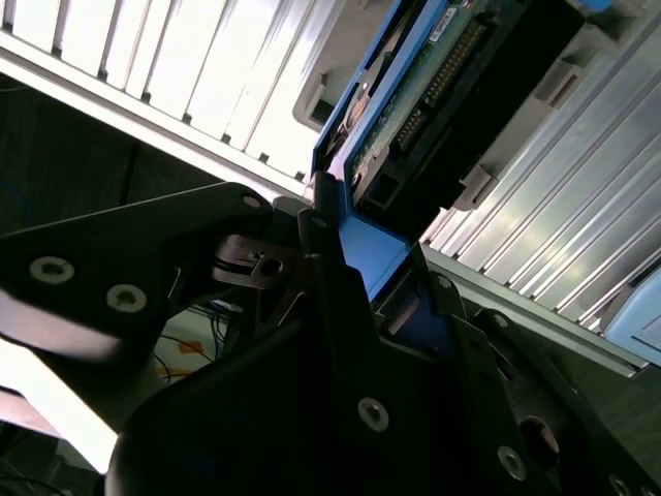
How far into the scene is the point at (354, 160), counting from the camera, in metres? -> 0.160 m
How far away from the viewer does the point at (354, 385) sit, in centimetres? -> 6.9 cm
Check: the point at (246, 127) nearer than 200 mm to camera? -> no
